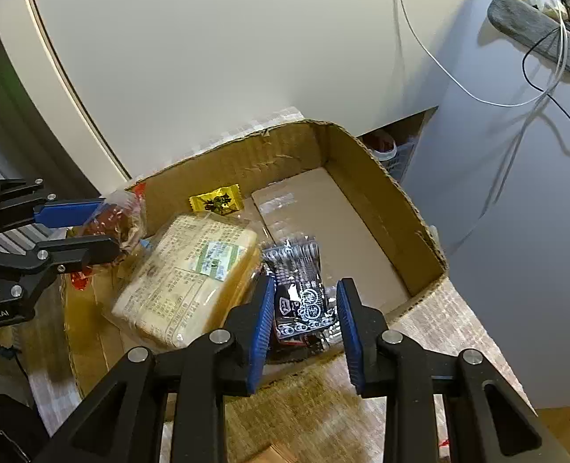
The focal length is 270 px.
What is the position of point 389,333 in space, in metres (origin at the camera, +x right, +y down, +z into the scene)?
(0.034, 0.034, 0.080)

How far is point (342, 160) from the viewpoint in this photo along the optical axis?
0.233m

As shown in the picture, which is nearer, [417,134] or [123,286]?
[123,286]

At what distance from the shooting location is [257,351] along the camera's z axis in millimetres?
81

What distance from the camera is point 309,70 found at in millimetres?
307

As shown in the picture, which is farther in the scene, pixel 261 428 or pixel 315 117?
pixel 315 117

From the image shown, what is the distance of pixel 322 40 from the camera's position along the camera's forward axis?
0.901ft

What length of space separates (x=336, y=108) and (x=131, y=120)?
11.66 inches

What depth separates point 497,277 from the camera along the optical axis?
549mm

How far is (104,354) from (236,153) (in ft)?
0.670

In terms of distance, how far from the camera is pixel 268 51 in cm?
26.0

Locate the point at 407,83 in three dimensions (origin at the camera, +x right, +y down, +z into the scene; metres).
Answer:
(0.221, -0.270, 0.407)

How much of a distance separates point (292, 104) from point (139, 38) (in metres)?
0.222

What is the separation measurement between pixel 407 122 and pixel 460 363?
2.188ft

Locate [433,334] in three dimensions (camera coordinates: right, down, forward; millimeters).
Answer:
(117, 85, 183)

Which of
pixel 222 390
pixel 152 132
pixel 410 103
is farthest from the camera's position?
pixel 410 103

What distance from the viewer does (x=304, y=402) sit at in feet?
0.563

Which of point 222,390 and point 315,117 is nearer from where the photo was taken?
point 222,390

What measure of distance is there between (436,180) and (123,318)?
743mm

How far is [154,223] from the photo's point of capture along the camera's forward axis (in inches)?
9.15

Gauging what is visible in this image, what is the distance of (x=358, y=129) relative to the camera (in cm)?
45.7

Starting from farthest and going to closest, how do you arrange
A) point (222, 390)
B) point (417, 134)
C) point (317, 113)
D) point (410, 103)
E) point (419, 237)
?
1. point (417, 134)
2. point (410, 103)
3. point (317, 113)
4. point (419, 237)
5. point (222, 390)

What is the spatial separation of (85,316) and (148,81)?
227mm
